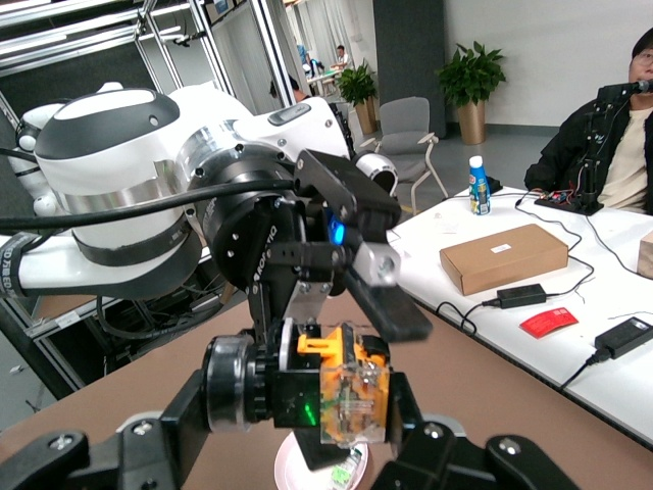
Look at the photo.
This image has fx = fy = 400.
### Please compute the straight-line distance between the cardboard box at (522, 252) and the bottle at (480, 189). I need it in cm.
Approx. 40 centimetres.

